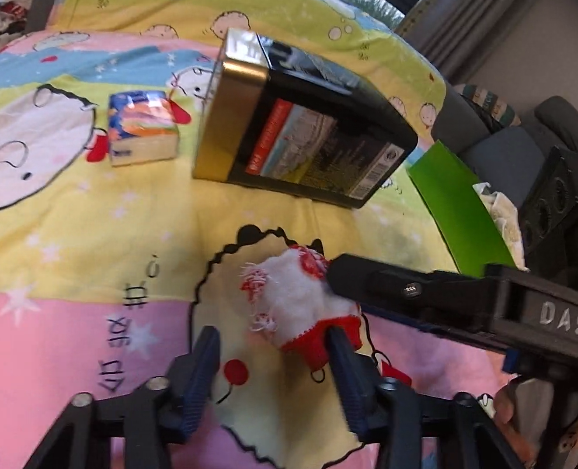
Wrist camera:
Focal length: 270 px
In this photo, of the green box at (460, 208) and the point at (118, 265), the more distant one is the green box at (460, 208).
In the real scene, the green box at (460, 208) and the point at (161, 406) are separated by 0.356 metres, point to point.
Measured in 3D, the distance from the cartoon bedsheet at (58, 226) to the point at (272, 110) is 0.144 metres.
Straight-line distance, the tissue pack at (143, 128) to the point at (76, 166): 0.057 metres.
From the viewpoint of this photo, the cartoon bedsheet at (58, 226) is 0.116 metres away.
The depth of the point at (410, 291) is 0.087 metres.
